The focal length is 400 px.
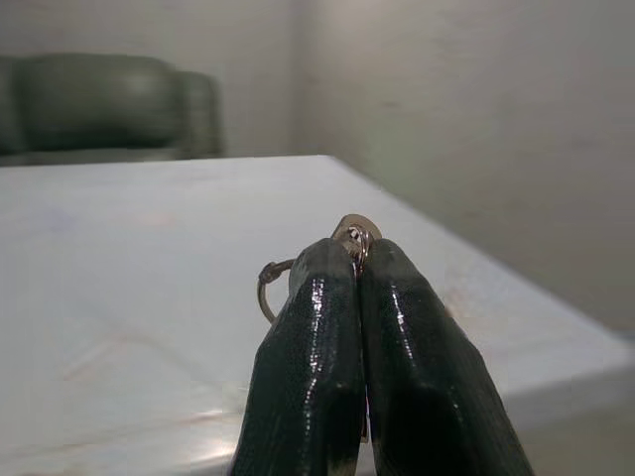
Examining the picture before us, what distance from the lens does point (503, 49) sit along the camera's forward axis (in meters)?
0.772

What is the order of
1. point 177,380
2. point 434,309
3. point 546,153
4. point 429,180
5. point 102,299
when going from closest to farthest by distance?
1. point 434,309
2. point 177,380
3. point 102,299
4. point 546,153
5. point 429,180

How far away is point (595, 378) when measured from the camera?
1.035 feet

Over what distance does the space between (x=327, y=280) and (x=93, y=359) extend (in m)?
0.293

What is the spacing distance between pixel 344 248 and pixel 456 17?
0.922 m

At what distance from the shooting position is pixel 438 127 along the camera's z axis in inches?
35.58

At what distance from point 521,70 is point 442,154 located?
0.219m

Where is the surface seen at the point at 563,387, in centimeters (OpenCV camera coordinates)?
(18.4, 11.4, 30.4)

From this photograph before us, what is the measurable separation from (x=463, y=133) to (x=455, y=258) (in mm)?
443

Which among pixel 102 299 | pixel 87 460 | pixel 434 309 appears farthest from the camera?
pixel 102 299

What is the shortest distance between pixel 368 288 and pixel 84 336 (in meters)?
0.323

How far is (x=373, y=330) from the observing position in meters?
0.070

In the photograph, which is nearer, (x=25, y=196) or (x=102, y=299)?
(x=102, y=299)

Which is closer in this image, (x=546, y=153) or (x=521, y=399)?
(x=521, y=399)

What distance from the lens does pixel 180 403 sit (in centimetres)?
26.2

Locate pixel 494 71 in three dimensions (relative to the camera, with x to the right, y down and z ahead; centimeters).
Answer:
(34.3, -32.1, 78.4)

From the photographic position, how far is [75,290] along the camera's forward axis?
0.392 m

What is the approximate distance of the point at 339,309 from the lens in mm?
68

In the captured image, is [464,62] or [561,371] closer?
[561,371]

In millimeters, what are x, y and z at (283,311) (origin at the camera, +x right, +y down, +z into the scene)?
(-6, 13, 71)

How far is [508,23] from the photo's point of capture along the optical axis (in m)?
0.765

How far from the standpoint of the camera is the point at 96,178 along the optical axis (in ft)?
2.721

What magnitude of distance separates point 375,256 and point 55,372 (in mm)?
294
